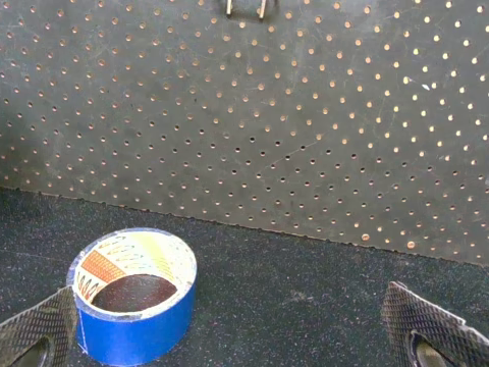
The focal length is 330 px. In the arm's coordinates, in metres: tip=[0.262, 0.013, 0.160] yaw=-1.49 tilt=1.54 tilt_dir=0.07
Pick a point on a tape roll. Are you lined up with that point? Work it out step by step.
Tape roll: pixel (124, 337)
Where the gripper would land if lowered straight down: below the picture
Gap right in the picture ≈ -0.054 m
Gap up in the picture ≈ 0.065 m
Picture right, in the arm's axes = (cos(yaw), sin(yaw)) = (cos(-1.49), sin(-1.49)) = (0.081, -0.997)
Picture up, in the arm's axes = (-sin(yaw), cos(yaw)) = (0.997, 0.081)
Move = gap right × picture right + gap up × picture up = -0.054 × (0.081, -0.997) + 0.065 × (0.997, 0.081) = (0.060, 0.059) m
Goal = tip + move = (0.262, 0.013) + (0.060, 0.059) = (0.322, 0.072) m
Distance to move = √(0.060² + 0.059²) = 0.084 m
Lined up (within 0.02 m)? 0.084 ≥ 0.02, so no
